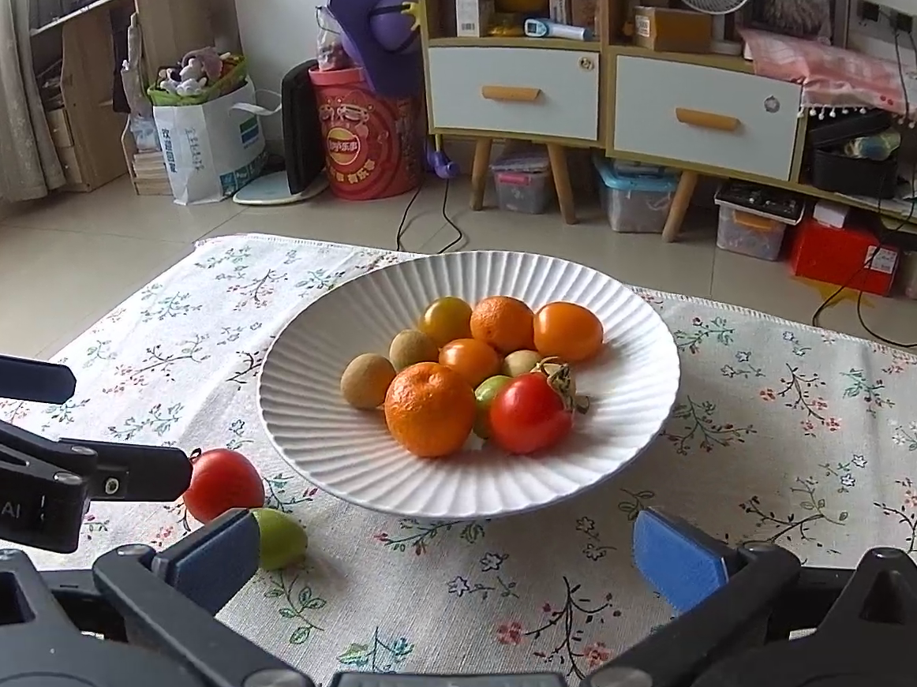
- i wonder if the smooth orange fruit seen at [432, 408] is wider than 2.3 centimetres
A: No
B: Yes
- B
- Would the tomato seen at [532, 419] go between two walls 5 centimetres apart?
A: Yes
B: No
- A
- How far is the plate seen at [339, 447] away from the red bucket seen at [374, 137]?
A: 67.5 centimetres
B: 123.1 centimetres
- B
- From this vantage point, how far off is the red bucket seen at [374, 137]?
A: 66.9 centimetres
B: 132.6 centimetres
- B
